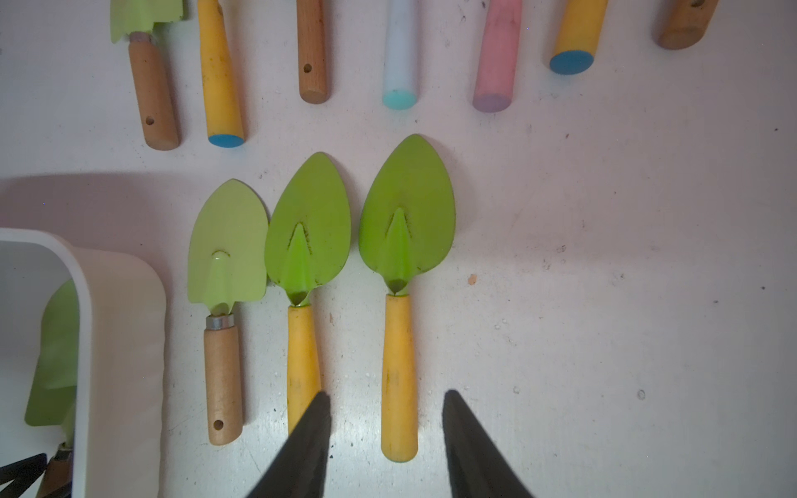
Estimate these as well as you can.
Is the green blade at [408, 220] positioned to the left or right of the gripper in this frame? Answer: Right
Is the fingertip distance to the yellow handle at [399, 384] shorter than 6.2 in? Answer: Yes
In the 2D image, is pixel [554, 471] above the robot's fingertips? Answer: No
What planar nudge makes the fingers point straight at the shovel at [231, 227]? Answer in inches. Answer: Left: 5 in, then up: 0 in
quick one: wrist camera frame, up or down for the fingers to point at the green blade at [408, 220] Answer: Up
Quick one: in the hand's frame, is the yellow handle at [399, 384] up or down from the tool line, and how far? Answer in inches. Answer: Down: 3 in
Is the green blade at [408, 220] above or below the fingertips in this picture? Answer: Above
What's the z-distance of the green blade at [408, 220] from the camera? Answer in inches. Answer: 7 in
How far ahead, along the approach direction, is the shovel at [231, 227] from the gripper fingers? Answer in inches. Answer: 6 in
